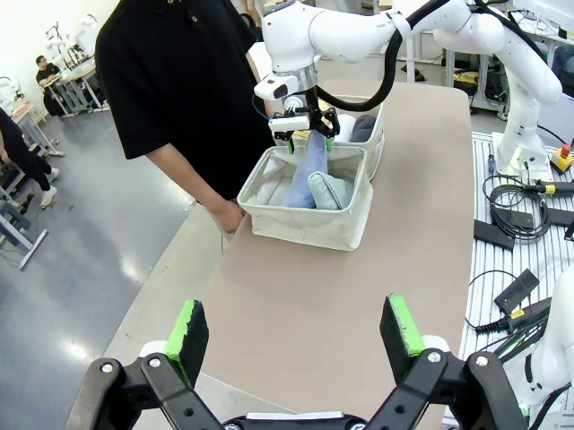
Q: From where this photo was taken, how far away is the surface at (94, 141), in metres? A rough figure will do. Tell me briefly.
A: It's 3.6 m away.
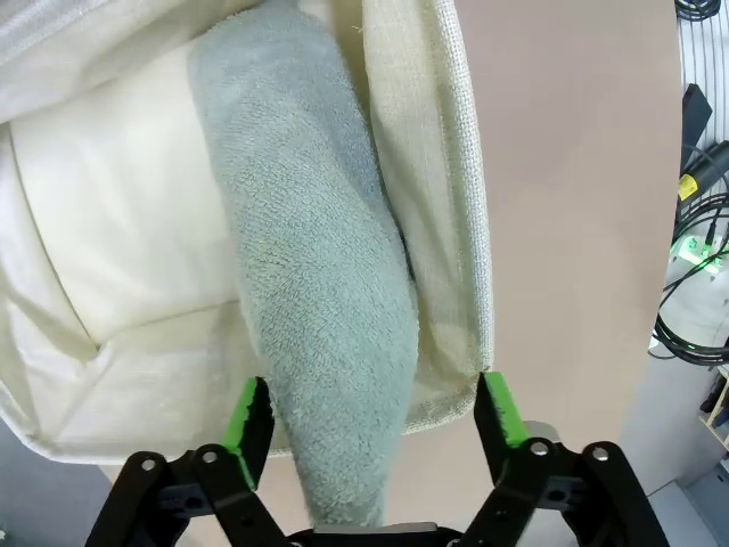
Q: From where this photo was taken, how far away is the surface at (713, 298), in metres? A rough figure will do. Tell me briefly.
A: It's 0.4 m away.
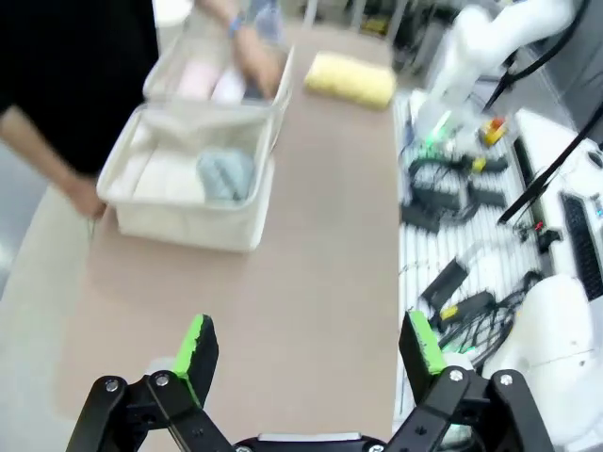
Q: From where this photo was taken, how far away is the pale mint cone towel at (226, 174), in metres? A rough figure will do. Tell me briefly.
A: It's 0.5 m away.
